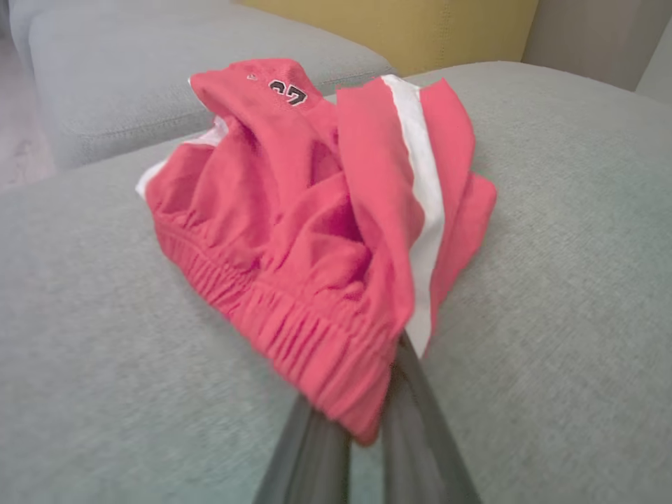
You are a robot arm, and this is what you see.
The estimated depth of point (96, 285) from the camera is 17.5 centimetres.
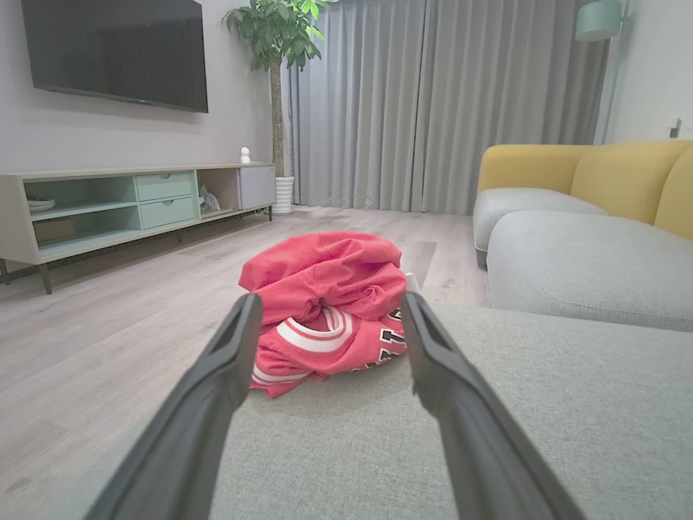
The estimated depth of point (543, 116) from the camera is 326.4 centimetres.
